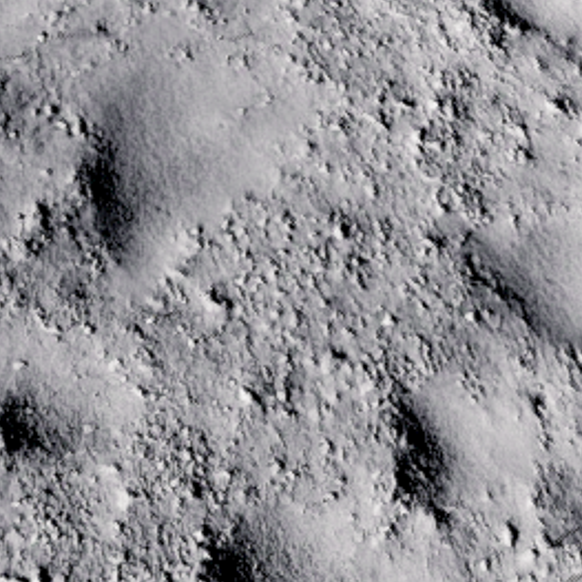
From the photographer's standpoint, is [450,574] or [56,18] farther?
[56,18]

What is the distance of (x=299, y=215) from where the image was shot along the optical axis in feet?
14.6

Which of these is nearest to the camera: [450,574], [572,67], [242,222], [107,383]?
[450,574]

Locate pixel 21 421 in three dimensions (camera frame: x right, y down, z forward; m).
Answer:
(-1.28, 0.60, 4.02)

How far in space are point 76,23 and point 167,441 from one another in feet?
9.14

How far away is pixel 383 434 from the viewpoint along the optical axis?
4025mm

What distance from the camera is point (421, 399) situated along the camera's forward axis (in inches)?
161

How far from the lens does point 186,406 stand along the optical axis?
160 inches

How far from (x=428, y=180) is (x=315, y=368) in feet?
4.70

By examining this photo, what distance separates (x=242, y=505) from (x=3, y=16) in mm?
3417

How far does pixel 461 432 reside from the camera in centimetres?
404

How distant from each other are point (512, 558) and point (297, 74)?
10.7ft

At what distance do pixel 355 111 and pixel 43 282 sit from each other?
2.13 metres

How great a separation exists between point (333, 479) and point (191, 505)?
0.71 meters

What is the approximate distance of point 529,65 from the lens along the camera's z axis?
4.82 meters

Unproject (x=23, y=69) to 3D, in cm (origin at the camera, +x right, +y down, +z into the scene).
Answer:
(-163, -142, 471)

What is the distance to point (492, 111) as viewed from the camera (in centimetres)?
471

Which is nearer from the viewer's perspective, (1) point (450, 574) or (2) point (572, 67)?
(1) point (450, 574)

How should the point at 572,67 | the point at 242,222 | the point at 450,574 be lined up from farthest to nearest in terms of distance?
the point at 572,67, the point at 242,222, the point at 450,574

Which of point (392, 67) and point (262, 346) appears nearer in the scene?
point (262, 346)

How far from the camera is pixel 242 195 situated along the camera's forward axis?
4471mm

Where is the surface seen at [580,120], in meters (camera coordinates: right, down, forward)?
(2.07, -1.21, 4.67)

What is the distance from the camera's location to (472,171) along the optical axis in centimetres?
457
